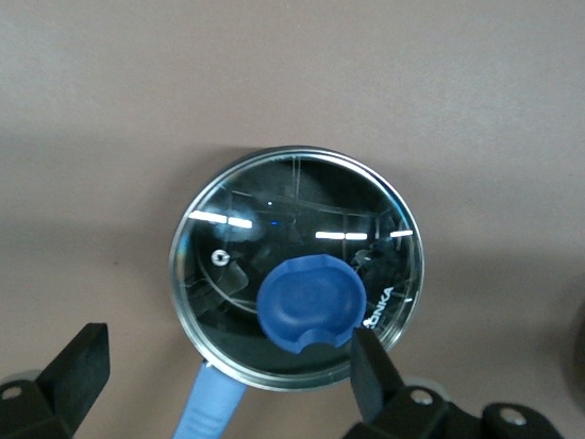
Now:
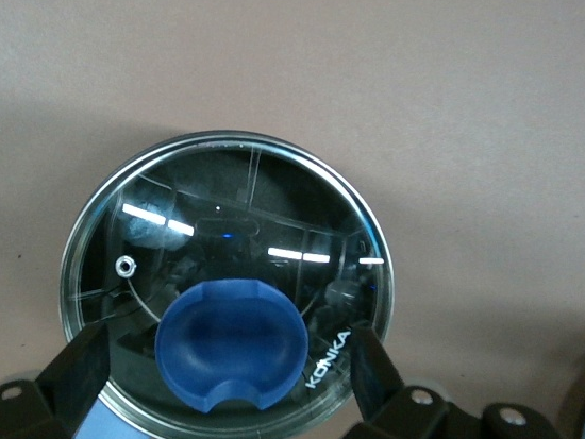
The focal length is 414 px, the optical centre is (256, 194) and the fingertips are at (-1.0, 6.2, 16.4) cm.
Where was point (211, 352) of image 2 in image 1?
[296, 310]
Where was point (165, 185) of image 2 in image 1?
[238, 192]
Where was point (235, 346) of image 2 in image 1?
[314, 304]
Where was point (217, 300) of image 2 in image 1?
[297, 272]
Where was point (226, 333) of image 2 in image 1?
[306, 295]
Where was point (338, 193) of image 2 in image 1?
[371, 184]
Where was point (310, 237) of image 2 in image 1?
[348, 219]
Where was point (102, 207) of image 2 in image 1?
[195, 216]
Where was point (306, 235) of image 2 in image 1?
[345, 218]
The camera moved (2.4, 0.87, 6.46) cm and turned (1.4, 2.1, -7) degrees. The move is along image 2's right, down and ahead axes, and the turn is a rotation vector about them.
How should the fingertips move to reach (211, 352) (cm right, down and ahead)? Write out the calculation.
Match in image 1: (296, 310)
Lens distortion: small
With the camera's turn undone = (296, 310) rotated by (-1.4, -2.1, 7) degrees = (266, 324)
Shift in x = 266 - 211 = 55 px
Pixels from centre = 266 - 256 = 10 px
Depth = (focal length × move right - pixels from centre × move ahead) / shift = (414 × 2.4 - 10 × 6.46) / 55 = (993.6 - 64.6) / 55 = 929 / 55 = 16.9 cm
Right of the camera = (x - centre x) × depth / focal length = (211 - 256) × 16.9 / 414 = -1.8 cm
Down from the camera = (y - centre y) × depth / focal length = (352 - 194) × 16.9 / 414 = 6.4 cm
Offset = (right, down, depth) - fingertips = (-1.8, 6.4, 16.9) - (-1.0, 6.2, 16.4) = (-0.8, 0.2, 0.5) cm
Would the fingertips close on that exact spot? yes
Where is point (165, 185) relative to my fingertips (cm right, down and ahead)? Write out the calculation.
Match in image 1: (238, 192)
Lens distortion: small
With the camera's turn undone = (238, 192) rotated by (-1.4, -2.1, 7) degrees = (223, 199)
Shift in x = 223 - 165 = 58 px
Pixels from centre = 223 - 256 = -33 px
Depth = (focal length × move right - pixels from centre × move ahead) / shift = (414 × 2.4 - (-33) × 6.46) / 58 = (993.6 - (-213.18)) / 58 = 1206.78 / 58 = 20.8 cm
Right of the camera = (x - centre x) × depth / focal length = (165 - 256) × 20.8 / 414 = -4.6 cm
Down from the camera = (y - centre y) × depth / focal length = (185 - 194) × 20.8 / 414 = -0.5 cm
Offset = (right, down, depth) - fingertips = (-4.6, -0.5, 20.8) - (-1.0, 6.2, 16.4) = (-3.6, -6.7, 4.4) cm
Would the fingertips close on that exact spot? no
